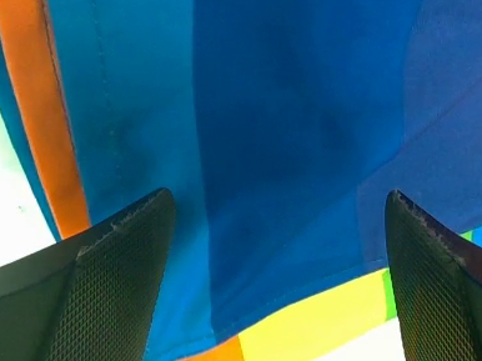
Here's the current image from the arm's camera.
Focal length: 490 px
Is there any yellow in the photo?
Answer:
Yes, there is a yellow area near the bottom.
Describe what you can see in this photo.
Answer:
A piece of cloth, mostly in shades of blue with areas of orange, yellow and green, fills most of the view. It lies on a white surface, and two dark gripper fingers reach in from the bottom corners.
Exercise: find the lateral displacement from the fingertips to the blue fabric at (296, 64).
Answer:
Right: 6 mm.
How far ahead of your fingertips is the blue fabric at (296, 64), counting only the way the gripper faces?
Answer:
Approx. 27 mm.
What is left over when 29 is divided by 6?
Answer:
The remainder is 5.
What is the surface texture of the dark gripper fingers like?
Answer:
They are covered in a fine pattern of small ridges or dots.
